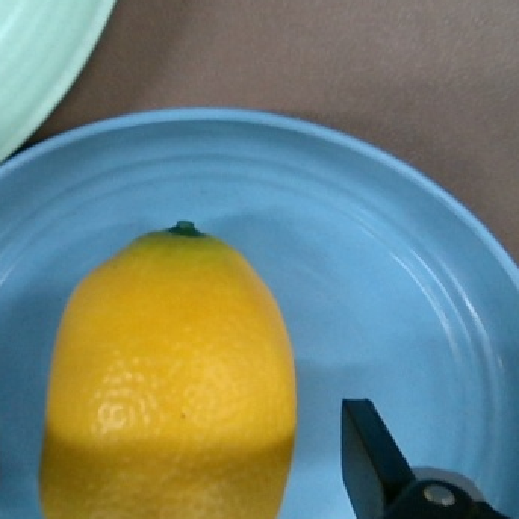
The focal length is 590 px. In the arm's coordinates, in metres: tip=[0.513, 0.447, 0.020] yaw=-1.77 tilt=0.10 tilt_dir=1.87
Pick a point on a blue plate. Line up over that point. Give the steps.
Blue plate: pixel (431, 289)
Spot straight below the gripper: (169, 412)
Error right in the image ≈ 0.074 m
Error up in the image ≈ 0.032 m
Image right, in the arm's axes = (cos(yaw), sin(yaw)) = (cos(-1.77), sin(-1.77)) = (-0.198, -0.980)
Image up, in the arm's axes = (-sin(yaw), cos(yaw)) = (0.980, -0.198)
Move = error right × image right + error up × image up = 0.074 × (-0.198, -0.980) + 0.032 × (0.980, -0.198) = (0.017, -0.079) m
New position = tip + move = (0.513, 0.447) + (0.017, -0.079) = (0.530, 0.368) m
Length of the move = √(0.017² + (-0.079)²) = 0.081 m
Lined up to begin with (within 0.02 m)? 0.081 ≥ 0.02, so no
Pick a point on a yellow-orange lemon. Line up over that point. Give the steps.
Yellow-orange lemon: pixel (171, 380)
Spot straight below the gripper: (169, 412)
Error right in the image ≈ 0.006 m
Error up in the image ≈ 0.027 m
Image right, in the arm's axes = (cos(yaw), sin(yaw)) = (cos(-1.77), sin(-1.77)) = (-0.198, -0.980)
Image up, in the arm's axes = (-sin(yaw), cos(yaw)) = (0.980, -0.198)
Move = error right × image right + error up × image up = 0.006 × (-0.198, -0.980) + 0.027 × (0.980, -0.198) = (0.025, -0.011) m
New position = tip + move = (0.513, 0.447) + (0.025, -0.011) = (0.538, 0.436) m
Length of the move = √(0.025² + (-0.011)²) = 0.027 m
Lined up to begin with (within 0.02 m)? 0.027 ≥ 0.02, so no
